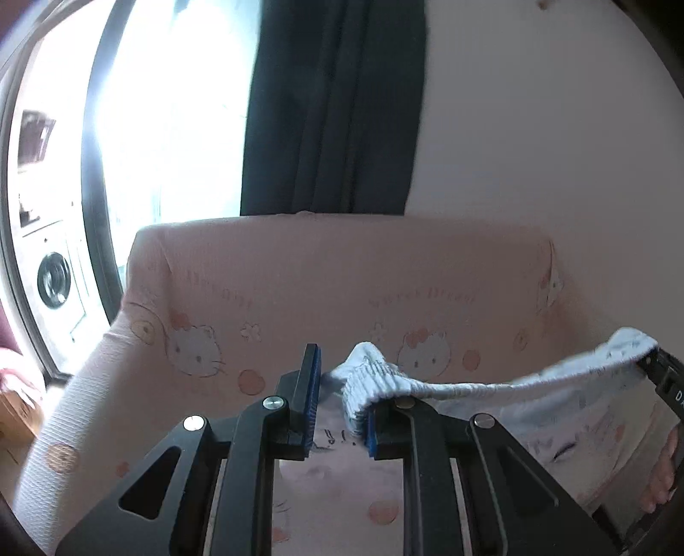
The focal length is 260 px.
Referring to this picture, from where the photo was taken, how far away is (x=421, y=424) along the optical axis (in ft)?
0.23

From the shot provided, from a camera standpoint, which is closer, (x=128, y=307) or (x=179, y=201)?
(x=128, y=307)

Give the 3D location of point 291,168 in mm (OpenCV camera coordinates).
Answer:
(-114, -282, 579)

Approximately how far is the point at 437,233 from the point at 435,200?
12.5 cm

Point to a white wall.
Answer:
(534, 107)

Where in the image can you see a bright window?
(170,107)

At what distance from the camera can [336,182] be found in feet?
1.95

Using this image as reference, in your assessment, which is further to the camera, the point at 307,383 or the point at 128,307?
the point at 128,307

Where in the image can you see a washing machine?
[53,280]

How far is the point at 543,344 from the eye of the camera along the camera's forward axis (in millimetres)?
660

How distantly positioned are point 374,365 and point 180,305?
0.55 m

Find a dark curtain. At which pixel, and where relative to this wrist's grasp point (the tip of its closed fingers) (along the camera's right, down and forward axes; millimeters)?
(334,107), offset (-12, -459, 389)

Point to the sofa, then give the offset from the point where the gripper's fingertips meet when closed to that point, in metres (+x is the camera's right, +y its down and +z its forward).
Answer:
(321, 278), offset (-0.038, -0.051, 0.430)

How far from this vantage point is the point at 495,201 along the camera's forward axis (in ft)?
2.21

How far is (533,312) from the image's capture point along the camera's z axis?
0.69 m

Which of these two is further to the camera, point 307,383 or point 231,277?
point 231,277

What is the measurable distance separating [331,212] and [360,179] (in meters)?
0.11

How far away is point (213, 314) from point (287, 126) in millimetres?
471

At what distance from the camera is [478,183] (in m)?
0.65

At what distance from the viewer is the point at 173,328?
510 mm

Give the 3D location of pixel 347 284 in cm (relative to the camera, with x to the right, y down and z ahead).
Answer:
(1.9, -0.4, 57.3)

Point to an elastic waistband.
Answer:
[452,387]

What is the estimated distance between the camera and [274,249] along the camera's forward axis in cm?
53.3
